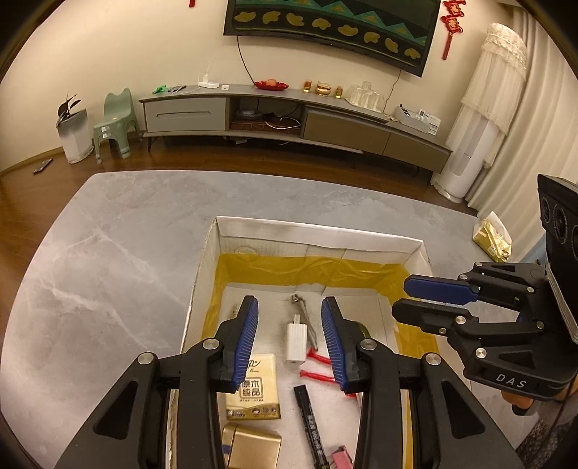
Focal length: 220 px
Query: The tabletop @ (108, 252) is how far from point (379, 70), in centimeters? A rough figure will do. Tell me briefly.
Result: 185 centimetres
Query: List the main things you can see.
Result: Two grippers, open box, table, TV, TV cabinet, small chair, potted plant, curtain
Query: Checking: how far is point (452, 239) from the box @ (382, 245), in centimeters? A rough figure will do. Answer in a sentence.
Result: That's roughly 37 centimetres.
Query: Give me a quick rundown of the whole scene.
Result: A gripper with blue-tipped black fingers is over an open white box of small items on a grey marble-look table. Behind it is a living room with a wooden floor, a long low TV cabinet and a wall-mounted screen. A second black gripper comes in from the right.
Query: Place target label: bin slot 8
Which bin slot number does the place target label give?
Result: The label gives bin slot 8.
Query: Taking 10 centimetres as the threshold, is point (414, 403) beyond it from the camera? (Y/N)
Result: N
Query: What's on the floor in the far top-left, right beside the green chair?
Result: A potted plant
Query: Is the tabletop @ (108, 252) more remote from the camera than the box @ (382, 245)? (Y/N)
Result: Y
